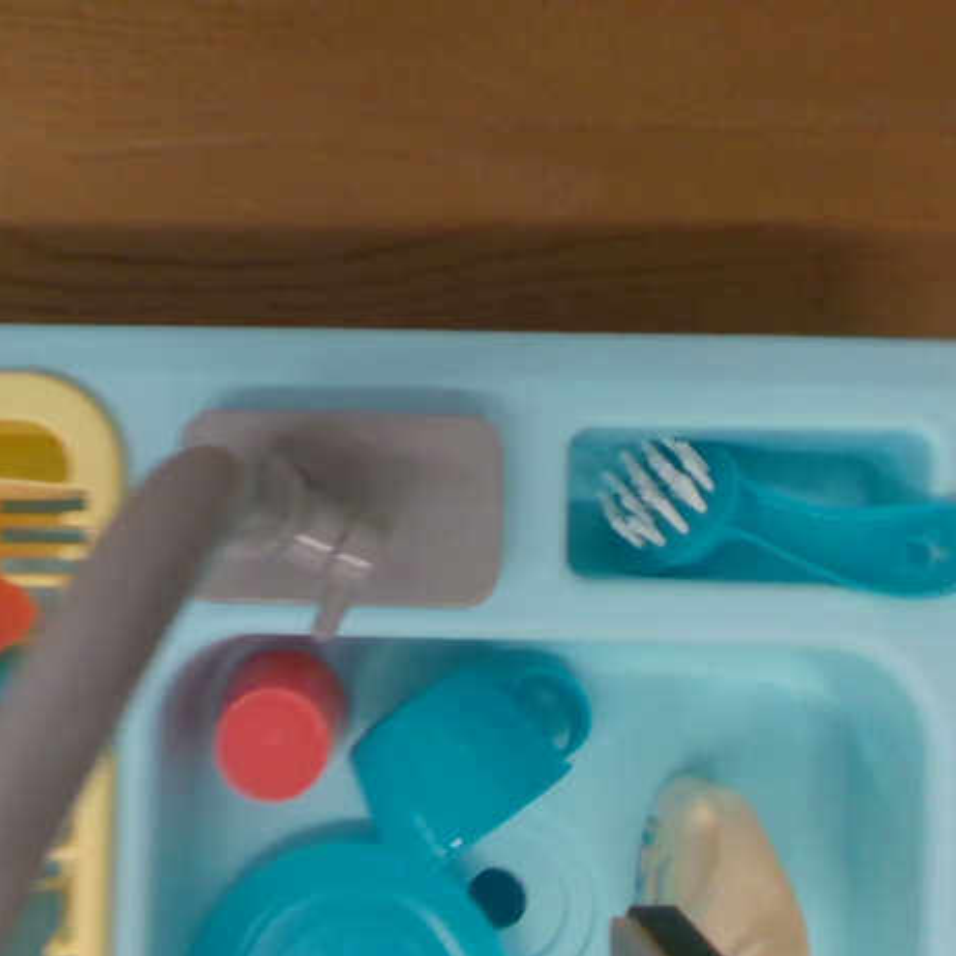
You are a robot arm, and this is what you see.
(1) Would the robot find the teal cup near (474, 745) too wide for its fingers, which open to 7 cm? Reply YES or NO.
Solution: NO.
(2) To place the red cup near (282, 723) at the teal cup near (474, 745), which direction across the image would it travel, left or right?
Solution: Right.
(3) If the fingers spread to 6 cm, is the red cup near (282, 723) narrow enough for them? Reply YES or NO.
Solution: YES.
